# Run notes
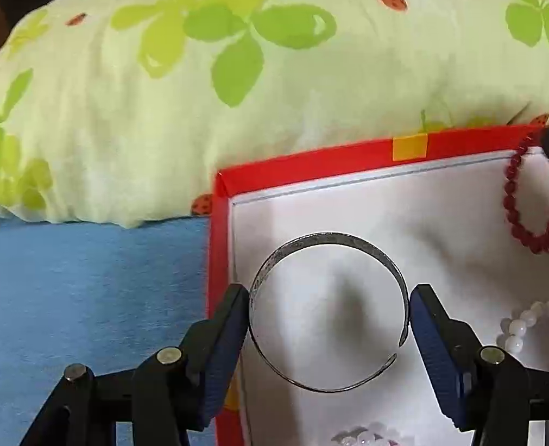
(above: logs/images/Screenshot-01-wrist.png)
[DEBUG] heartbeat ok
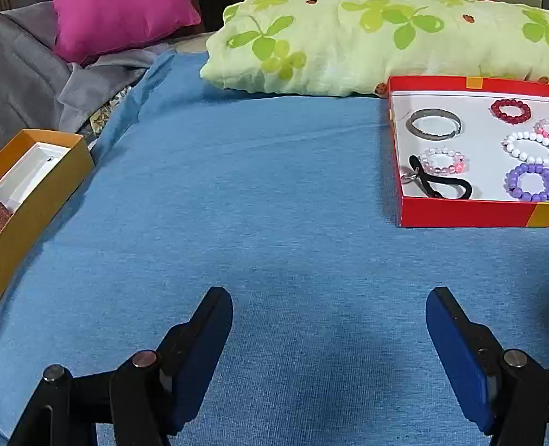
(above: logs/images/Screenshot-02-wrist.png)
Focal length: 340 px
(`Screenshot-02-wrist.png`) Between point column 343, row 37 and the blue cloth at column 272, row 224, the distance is 29.6 centimeters.
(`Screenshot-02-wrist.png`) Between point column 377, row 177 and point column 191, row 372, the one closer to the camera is point column 191, row 372.
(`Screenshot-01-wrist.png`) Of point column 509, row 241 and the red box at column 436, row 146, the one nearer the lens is point column 509, row 241.
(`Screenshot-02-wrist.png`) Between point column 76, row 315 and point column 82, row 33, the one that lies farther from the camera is point column 82, row 33.
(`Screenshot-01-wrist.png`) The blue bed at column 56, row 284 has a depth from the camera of 20.8 centimeters.
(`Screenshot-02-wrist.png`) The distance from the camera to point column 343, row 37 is 40.6 centimeters.
